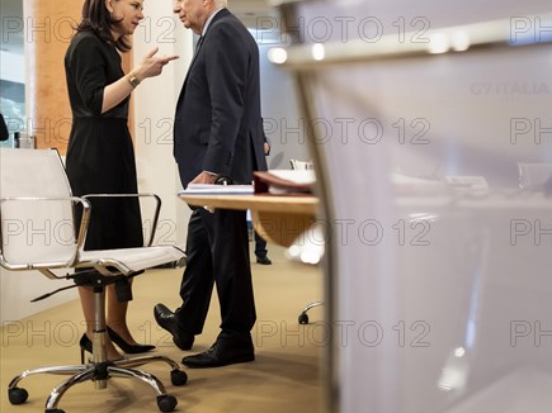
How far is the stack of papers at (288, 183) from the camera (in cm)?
156.2
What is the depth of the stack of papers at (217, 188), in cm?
176.7
